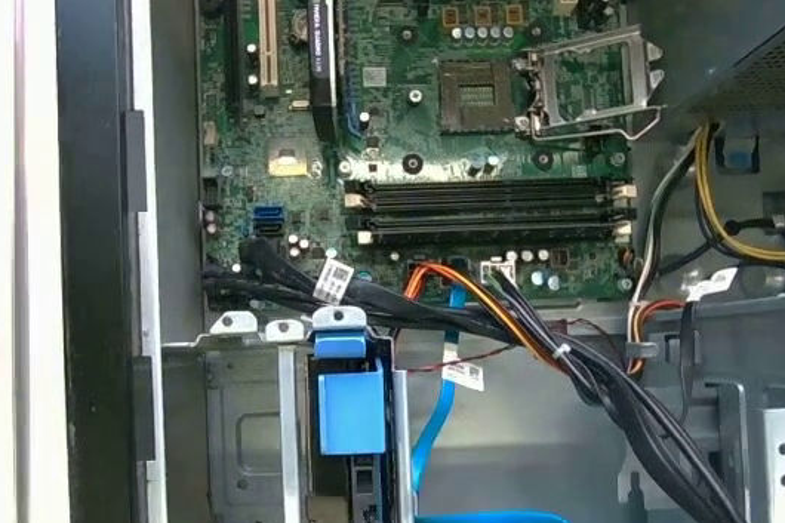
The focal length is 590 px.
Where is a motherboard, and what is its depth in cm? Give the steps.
Pixel: (381, 111)
Edge pixels: (200, 139), (627, 139)
Span in the image = 627 - 200 = 427 px
Actual span ≈ 24.3 cm
Depth = focal length × actual span / span in the image = 590 × 24.3 / 427 = 33.6 cm
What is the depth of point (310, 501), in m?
0.199
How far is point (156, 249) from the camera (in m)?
0.186
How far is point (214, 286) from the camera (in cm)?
30.1
